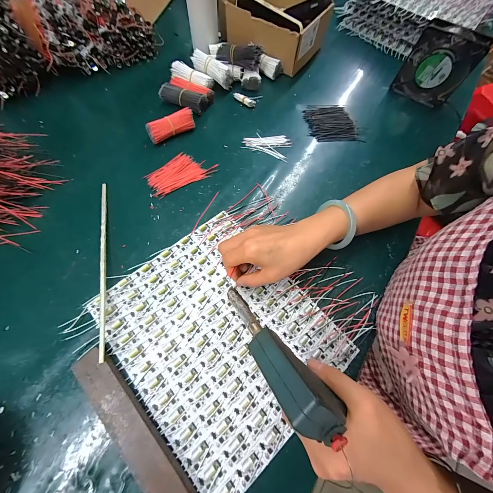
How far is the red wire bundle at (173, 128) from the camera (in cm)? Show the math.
Edges: (148, 135), (193, 117)
Actual size ~ 9.2 cm
Size in pixels = sqrt((193 - 148)**2 + (135 - 117)**2) = 48 px
Focal length ~ 220 px
Distance from the camera = focal length * actual size / size in pixels = 220 * 9.2 / 48 = 42.2 cm
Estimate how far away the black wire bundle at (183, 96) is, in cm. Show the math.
Edges: (159, 88), (207, 107)
Actual size ~ 10.7 cm
Size in pixels = sqrt((207 - 159)**2 + (107 - 88)**2) = 52 px
Distance from the camera = focal length * actual size / size in pixels = 220 * 10.7 / 52 = 45.3 cm
